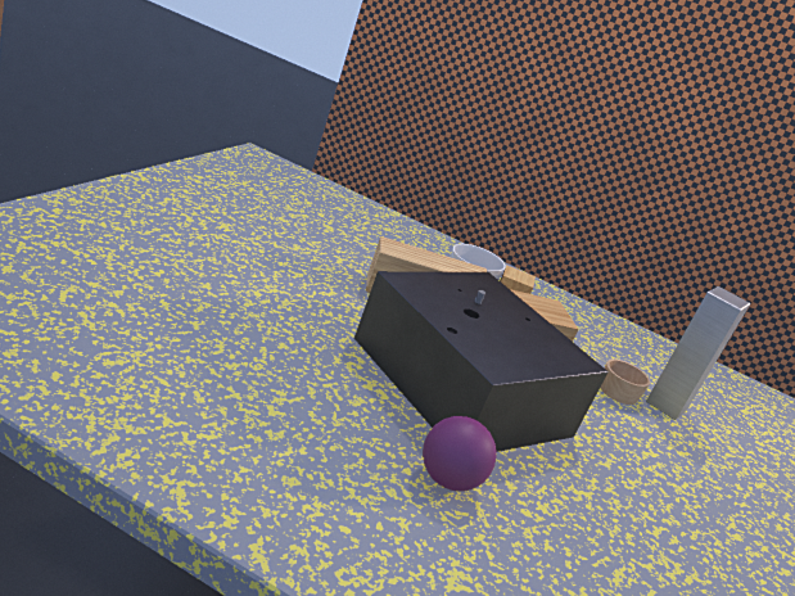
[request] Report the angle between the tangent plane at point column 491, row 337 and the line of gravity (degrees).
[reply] about 90°
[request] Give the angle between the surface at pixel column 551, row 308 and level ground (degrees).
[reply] about 0°
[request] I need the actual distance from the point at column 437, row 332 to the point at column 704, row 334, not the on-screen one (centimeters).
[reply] about 30.9 cm
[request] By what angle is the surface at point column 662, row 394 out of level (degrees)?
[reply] about 90°
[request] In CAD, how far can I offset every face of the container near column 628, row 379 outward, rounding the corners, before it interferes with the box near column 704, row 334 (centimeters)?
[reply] about 0.8 cm
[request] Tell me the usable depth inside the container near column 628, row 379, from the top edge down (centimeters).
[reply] about 2.0 cm
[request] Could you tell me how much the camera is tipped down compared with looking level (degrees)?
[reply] about 25°
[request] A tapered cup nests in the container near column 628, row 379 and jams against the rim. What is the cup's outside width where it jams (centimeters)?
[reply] about 4.3 cm
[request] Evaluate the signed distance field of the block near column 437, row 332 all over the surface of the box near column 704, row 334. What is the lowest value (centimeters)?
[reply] about 15.1 cm
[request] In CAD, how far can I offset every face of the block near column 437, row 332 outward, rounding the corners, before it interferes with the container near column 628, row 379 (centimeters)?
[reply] about 10.2 cm
